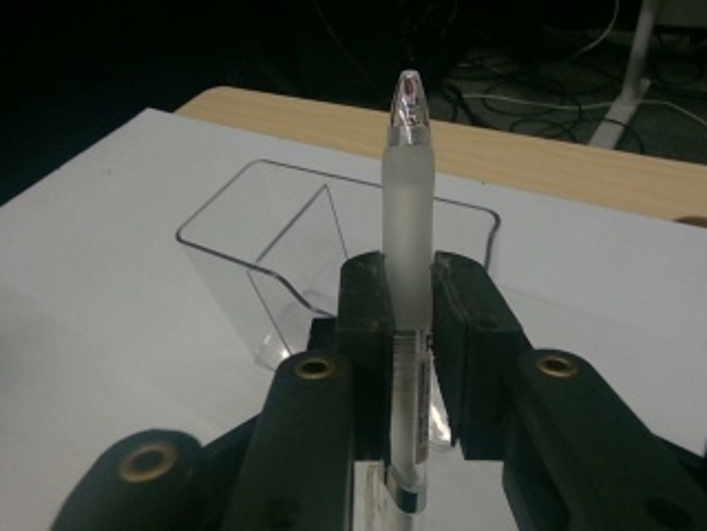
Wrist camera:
farther from camera: the pen located at (407, 209) or point (213, 142)?
A. the pen located at (407, 209)
B. point (213, 142)
Answer: B. point (213, 142)
Between point (560, 60) and point (239, 195), which is at greater depth?
A. point (560, 60)
B. point (239, 195)
Answer: A. point (560, 60)
Can you tell how far point (294, 233) is from the camera?
A. 21.3cm
B. 37.0cm
Answer: A. 21.3cm
From this vantage point, how far off is point (208, 151)?
A. 46.0cm
B. 29.3cm
Answer: A. 46.0cm
How far off is point (233, 240) from whoever took this picture?
A. 14.3cm
B. 8.8cm
C. 5.4cm
D. 23.3cm
Answer: D. 23.3cm
how far away is point (115, 439) from the camera in this shot
A. 26.3cm
B. 49.3cm
Answer: A. 26.3cm
Distance from the pen located at (407, 209) to point (294, 233)?
A. 12.7cm
B. 3.3cm
C. 6.5cm
Answer: A. 12.7cm
